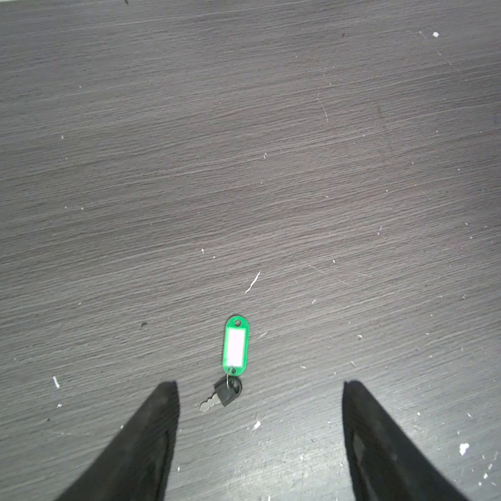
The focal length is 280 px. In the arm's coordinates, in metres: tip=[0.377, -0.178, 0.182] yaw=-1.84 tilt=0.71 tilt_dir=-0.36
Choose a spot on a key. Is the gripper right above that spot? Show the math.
Key: at (228, 385)
Going straight down, the gripper lands at: (240, 345)
Error right in the image ≈ -0.010 m
Error up in the image ≈ -0.032 m
Image right, in the arm's axes = (cos(yaw), sin(yaw)) = (cos(-1.84), sin(-1.84)) = (-0.266, -0.964)
Image up, in the arm's axes = (-sin(yaw), cos(yaw)) = (0.964, -0.266)
Move = error right × image right + error up × image up = -0.010 × (-0.266, -0.964) + (-0.032) × (0.964, -0.266) = (-0.028, 0.018) m
Target = tip + move = (0.377, -0.178) + (-0.028, 0.018) = (0.349, -0.160) m
Distance to move = √((-0.028)² + 0.018²) = 0.033 m
Lined up (within 0.02 m)? 0.033 ≥ 0.02, so no
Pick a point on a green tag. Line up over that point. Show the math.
Green tag: at (237, 327)
Going straight down, the gripper lands at: (240, 345)
Error right in the image ≈ -0.003 m
Error up in the image ≈ 0.015 m
Image right, in the arm's axes = (cos(yaw), sin(yaw)) = (cos(-1.84), sin(-1.84)) = (-0.266, -0.964)
Image up, in the arm's axes = (-sin(yaw), cos(yaw)) = (0.964, -0.266)
Move = error right × image right + error up × image up = -0.003 × (-0.266, -0.964) + 0.015 × (0.964, -0.266) = (0.015, -0.001) m
Target = tip + move = (0.377, -0.178) + (0.015, -0.001) = (0.392, -0.179) m
Distance to move = √(0.015² + (-0.001)²) = 0.015 m
Lined up before the move (within 0.02 m)? 0.015 < 0.02, so yes
